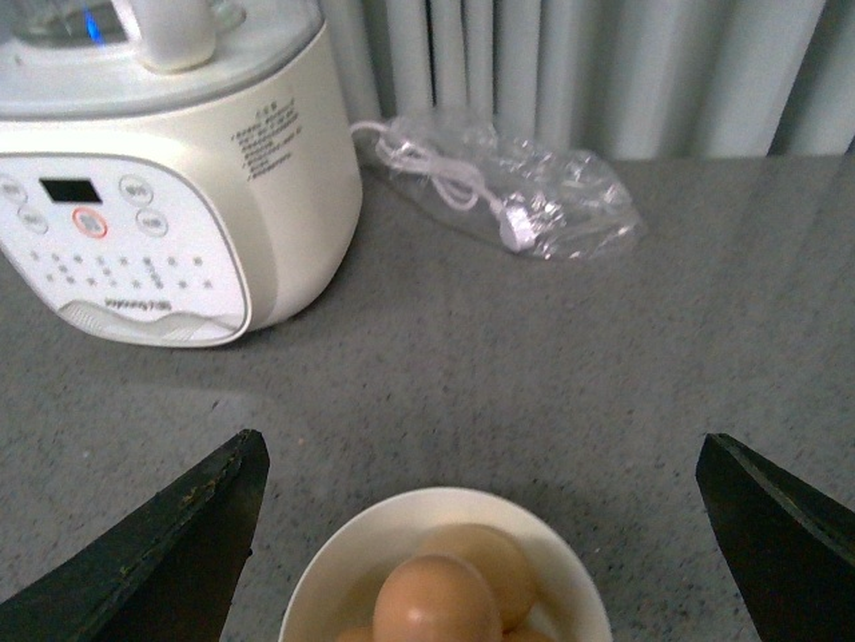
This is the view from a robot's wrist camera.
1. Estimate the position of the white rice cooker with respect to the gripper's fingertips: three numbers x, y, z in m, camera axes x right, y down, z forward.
(-0.129, -0.091, 0.159)
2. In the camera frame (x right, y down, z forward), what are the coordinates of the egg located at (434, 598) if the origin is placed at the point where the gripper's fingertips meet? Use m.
(-0.006, 0.060, 0.060)
